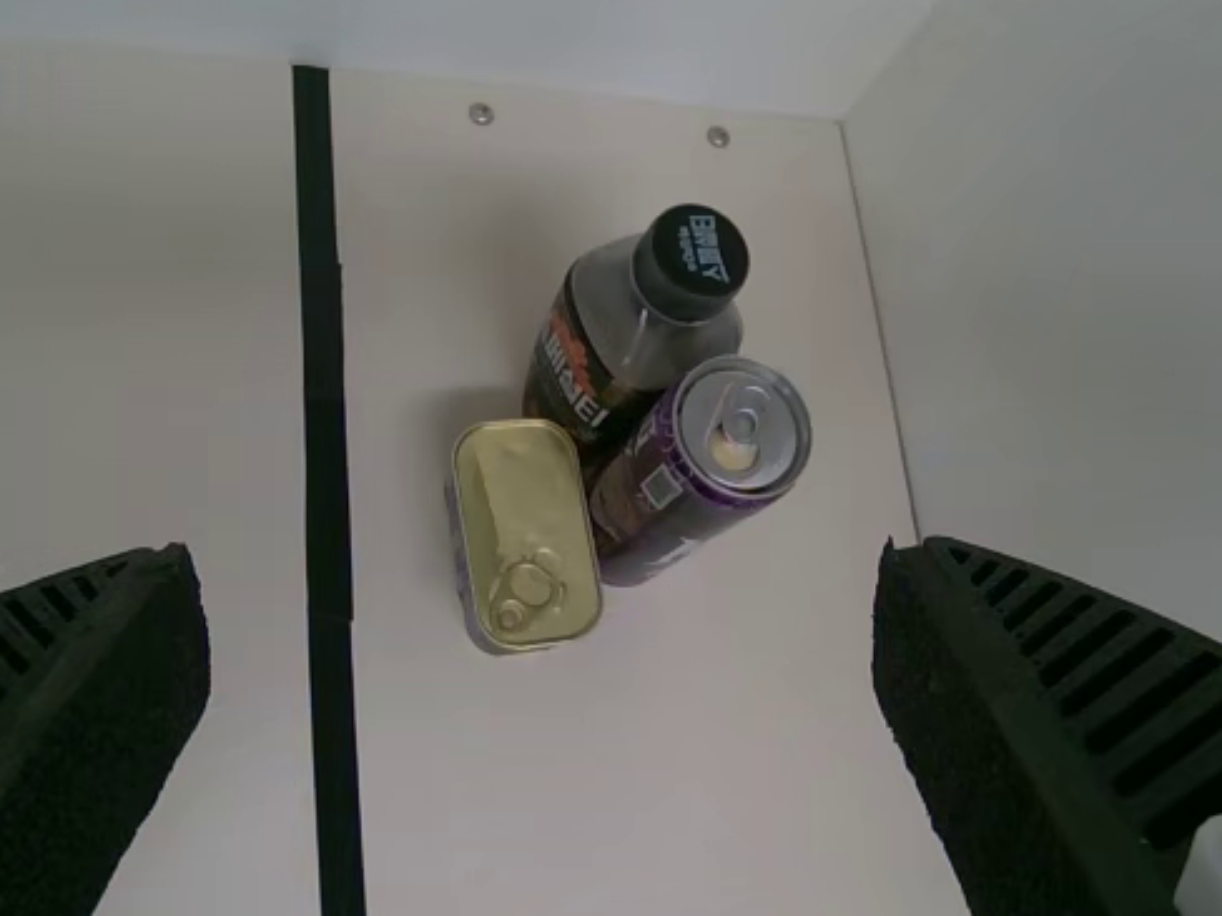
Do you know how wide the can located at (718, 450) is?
about 5.2 centimetres
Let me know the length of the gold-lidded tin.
about 9.9 centimetres
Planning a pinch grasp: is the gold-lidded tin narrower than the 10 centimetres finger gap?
yes
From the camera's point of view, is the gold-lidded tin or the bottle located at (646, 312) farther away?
the gold-lidded tin
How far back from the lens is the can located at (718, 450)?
about 35.1 centimetres
